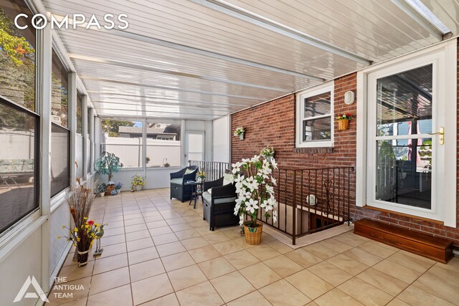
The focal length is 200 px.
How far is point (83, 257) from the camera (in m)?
2.201
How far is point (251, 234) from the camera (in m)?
2.668
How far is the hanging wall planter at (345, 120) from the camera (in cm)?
321.7
